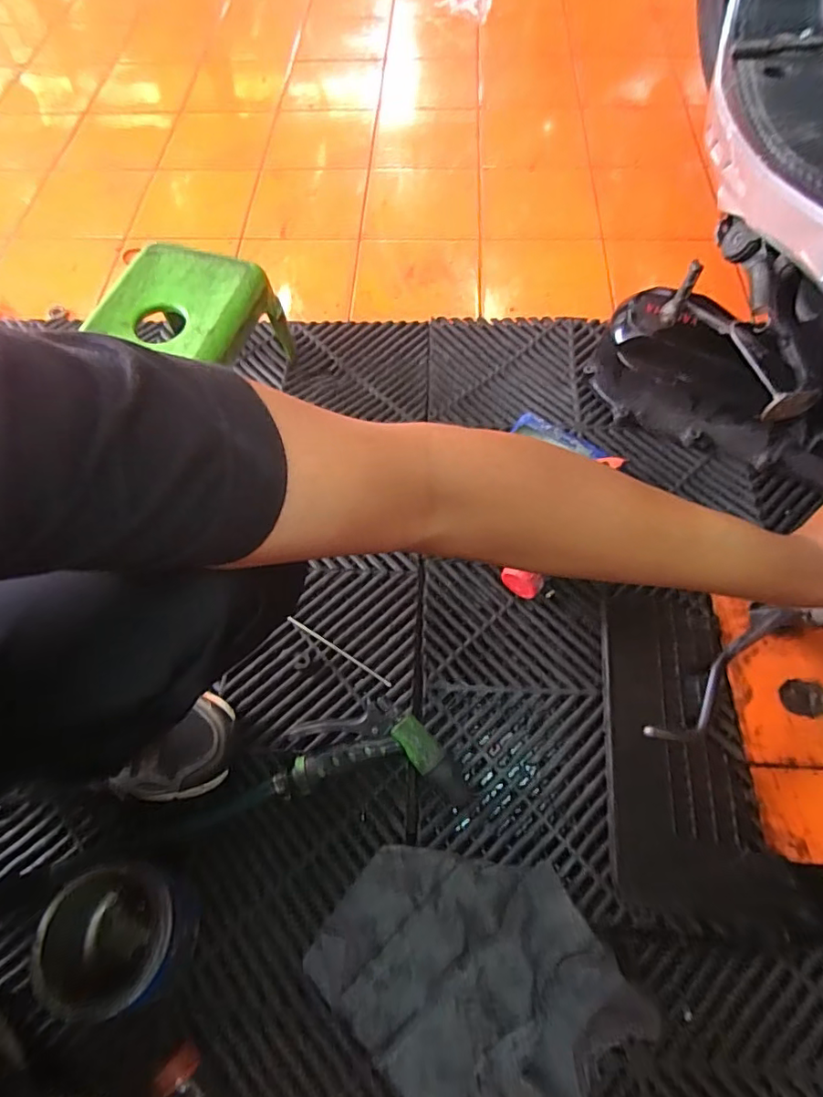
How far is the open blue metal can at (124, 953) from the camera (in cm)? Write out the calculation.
Opposite edges: (33, 943), (194, 943)
Actual size: about 13.3 cm
Size in pixels = 194 - 33 = 161 px
Focal length: about 530 px
Distance = focal length * actual size / size in pixels = 530 * 13.3 / 161 = 43.8 cm
